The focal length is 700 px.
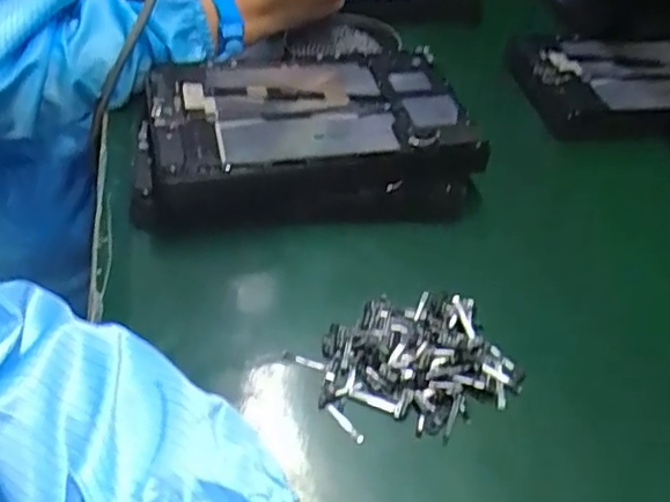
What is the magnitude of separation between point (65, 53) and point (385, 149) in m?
0.279

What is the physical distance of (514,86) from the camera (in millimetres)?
733

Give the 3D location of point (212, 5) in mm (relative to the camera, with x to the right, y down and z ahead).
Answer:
(-109, -218, 619)

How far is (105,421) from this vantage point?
30.4cm

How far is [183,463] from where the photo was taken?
0.298 m

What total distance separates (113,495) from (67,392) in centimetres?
5.8

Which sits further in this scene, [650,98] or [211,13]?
[650,98]

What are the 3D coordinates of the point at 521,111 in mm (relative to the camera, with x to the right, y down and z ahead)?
(172, -129, 663)

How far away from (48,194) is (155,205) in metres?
0.310

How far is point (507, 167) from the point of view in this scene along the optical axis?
73.9 centimetres

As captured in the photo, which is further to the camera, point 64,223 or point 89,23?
point 64,223

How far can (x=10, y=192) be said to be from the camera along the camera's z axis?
0.759 metres

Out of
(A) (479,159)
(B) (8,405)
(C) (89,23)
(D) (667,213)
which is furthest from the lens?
(D) (667,213)

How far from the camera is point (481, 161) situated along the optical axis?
0.516 meters

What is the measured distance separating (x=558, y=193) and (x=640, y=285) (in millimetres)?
221

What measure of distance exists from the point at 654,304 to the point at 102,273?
0.749 m

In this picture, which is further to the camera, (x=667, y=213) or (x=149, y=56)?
(x=667, y=213)

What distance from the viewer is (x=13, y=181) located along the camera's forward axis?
757 mm

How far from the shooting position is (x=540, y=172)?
2.480ft

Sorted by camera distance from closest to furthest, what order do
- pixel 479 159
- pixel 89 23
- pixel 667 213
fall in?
pixel 479 159
pixel 89 23
pixel 667 213

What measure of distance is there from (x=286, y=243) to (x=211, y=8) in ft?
0.853

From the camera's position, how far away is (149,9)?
58.4 cm

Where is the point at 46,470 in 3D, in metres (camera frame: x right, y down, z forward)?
(-0.127, 0.097, 0.304)
